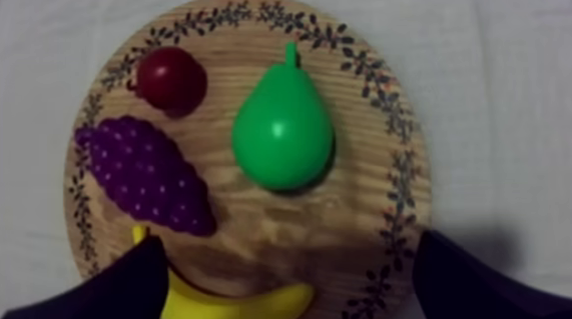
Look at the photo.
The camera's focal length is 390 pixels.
### What's the depth of the small red fruit at x=171, y=77 in this frame? Tell me briefly.
Close to 277 millimetres.

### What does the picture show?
Toy fruit sits on a round wooden plate with a leafy border, with dark gripper fingers at the bottom of the view.

### ok so pixel x=442, y=40 and pixel x=61, y=110, which one is further away from the camera in this shot
Tell me briefly.
That's pixel x=61, y=110.

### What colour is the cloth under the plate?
Whitish grey

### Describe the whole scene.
A round wooden plate decorated with a leafy vine border rests on a pale cloth. On it are a green pear, a bunch of purple grapes, a small red fruit and a yellow banana, all looking like plastic toys. Two dark gripper fingers reach in from the bottom edge, and the image is slightly blurry.

